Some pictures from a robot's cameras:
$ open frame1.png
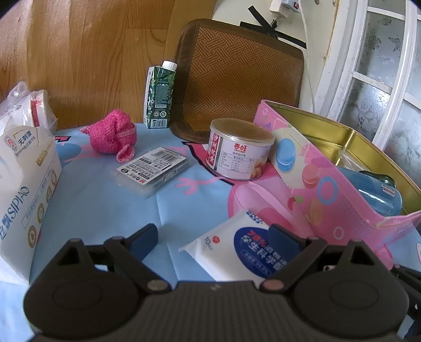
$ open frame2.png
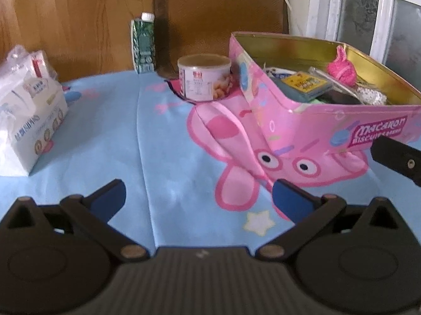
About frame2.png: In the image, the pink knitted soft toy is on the right.
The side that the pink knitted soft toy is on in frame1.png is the left.
